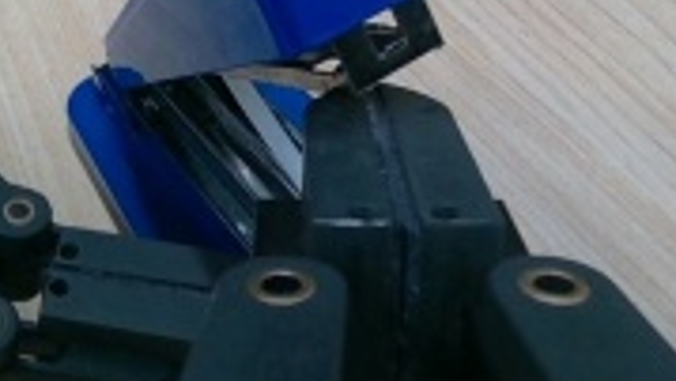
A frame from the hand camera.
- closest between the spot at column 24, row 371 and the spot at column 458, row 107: the spot at column 24, row 371
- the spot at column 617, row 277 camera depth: 6.7 in
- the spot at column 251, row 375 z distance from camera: 2.4 in
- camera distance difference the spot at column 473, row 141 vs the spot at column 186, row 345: 3.0 in
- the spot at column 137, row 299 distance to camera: 5.1 in
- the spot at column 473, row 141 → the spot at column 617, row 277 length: 1.8 in
